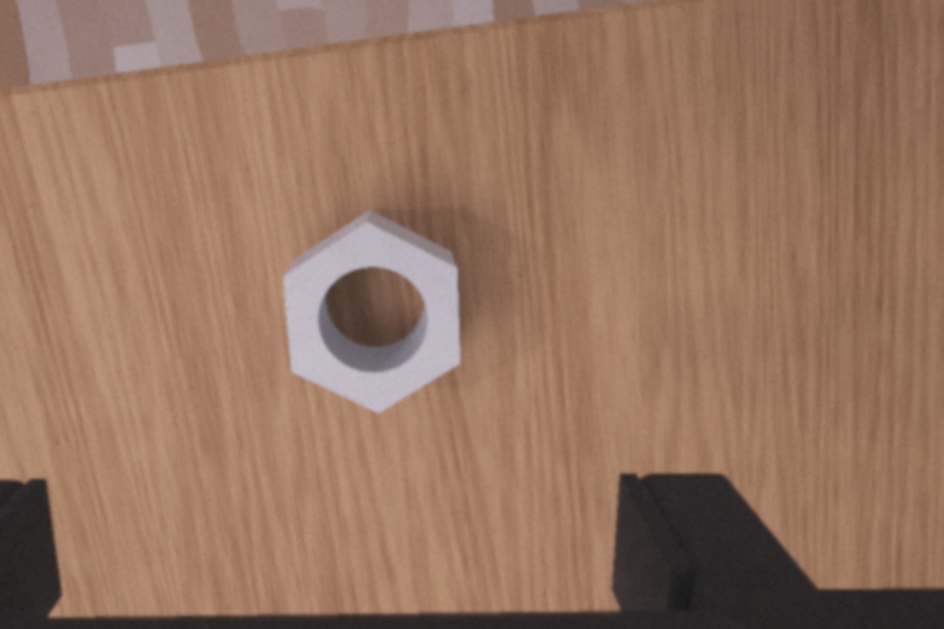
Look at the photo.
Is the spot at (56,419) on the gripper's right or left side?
Left
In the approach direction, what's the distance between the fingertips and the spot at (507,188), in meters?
0.103 m
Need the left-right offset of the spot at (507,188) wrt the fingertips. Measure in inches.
Right by 1.3 in
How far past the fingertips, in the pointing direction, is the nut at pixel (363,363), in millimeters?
88 mm
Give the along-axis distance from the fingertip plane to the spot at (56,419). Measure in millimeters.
101 mm
